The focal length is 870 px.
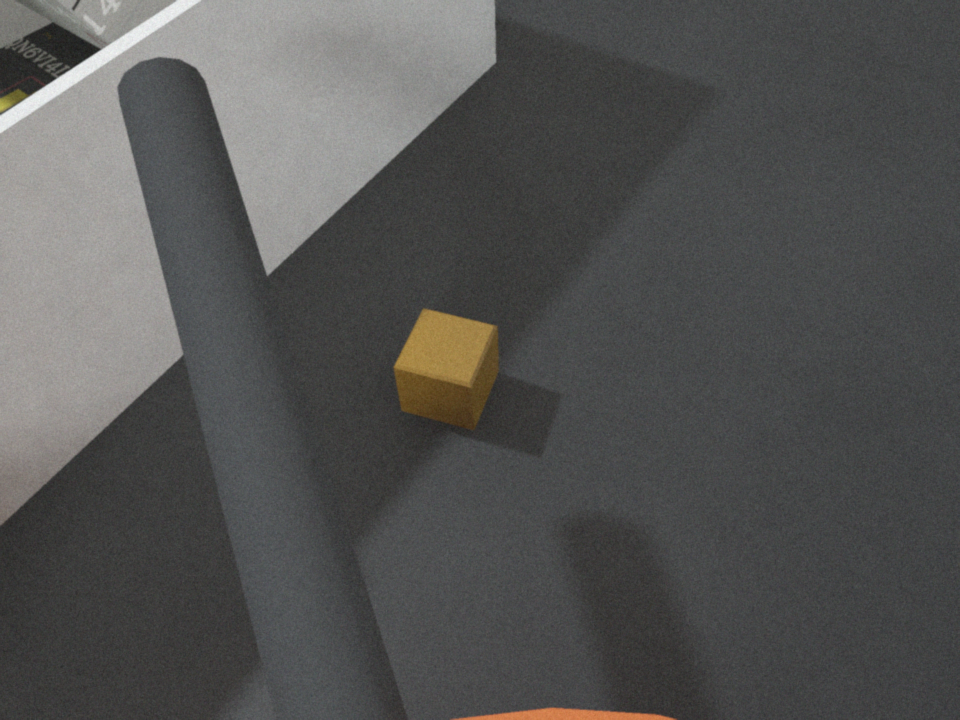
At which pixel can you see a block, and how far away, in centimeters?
(447, 368), 29.9 centimeters

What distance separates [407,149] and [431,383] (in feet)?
0.523

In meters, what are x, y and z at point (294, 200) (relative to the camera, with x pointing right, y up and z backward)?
(-0.077, 0.066, -0.363)

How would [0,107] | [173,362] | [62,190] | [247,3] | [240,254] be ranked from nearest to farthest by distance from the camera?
[240,254] → [62,190] → [247,3] → [173,362] → [0,107]

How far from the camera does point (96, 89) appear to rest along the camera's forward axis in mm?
259

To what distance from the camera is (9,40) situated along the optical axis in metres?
0.481

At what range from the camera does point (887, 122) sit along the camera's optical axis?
16.43 inches

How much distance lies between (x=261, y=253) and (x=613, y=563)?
0.189m

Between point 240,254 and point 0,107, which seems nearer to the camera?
point 240,254

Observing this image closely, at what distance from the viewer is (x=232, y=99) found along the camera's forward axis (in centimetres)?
30.8

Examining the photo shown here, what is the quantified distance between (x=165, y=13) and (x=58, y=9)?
73 mm

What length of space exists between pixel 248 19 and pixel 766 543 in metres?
0.248

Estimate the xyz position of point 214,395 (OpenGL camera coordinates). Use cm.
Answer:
(-5.3, -0.7, -17.4)

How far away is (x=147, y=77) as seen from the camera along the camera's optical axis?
0.692ft

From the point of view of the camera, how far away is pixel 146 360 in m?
0.327

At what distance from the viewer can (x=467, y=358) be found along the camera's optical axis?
0.990 feet

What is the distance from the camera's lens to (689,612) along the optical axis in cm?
27.3
